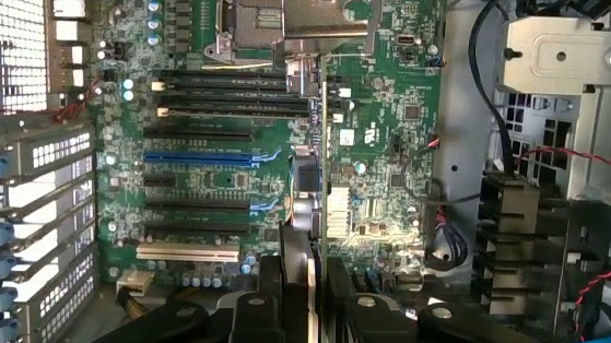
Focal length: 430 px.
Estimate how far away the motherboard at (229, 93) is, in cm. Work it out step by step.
Physical size ≈ 28.4 cm
Edge pixels: (85, 88), (437, 101)
Size in pixels = √((437 − 85)² + (101 − 88)²) = 352 px
Distance = focal length × physical size ÷ size in pixels = 430 × 28.4 ÷ 352 = 34.7 cm
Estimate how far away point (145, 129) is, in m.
0.354
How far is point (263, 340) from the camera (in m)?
0.088
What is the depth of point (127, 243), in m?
0.370
